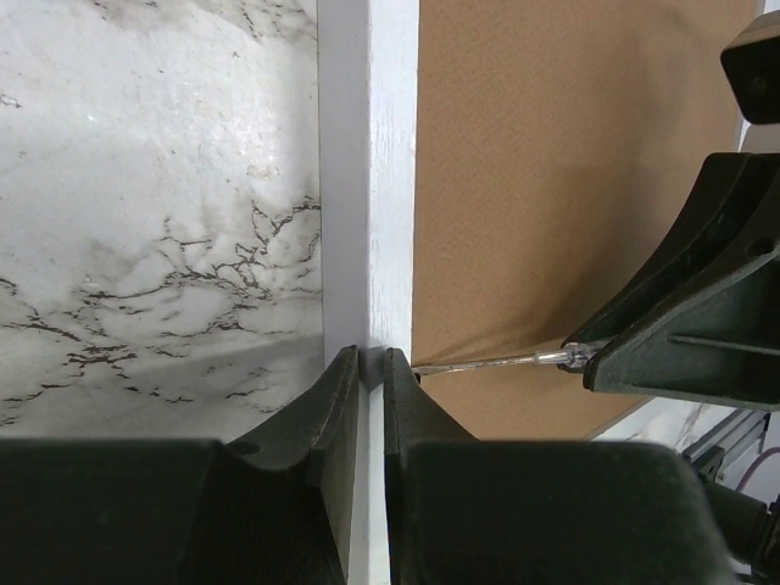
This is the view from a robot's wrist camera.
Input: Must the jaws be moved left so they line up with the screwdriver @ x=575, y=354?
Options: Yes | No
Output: No
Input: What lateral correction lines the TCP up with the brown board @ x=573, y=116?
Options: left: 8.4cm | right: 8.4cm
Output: right: 8.4cm
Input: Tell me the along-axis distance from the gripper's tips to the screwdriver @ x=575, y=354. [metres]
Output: 0.025m.
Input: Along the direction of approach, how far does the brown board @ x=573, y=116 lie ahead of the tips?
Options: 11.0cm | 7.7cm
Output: 11.0cm
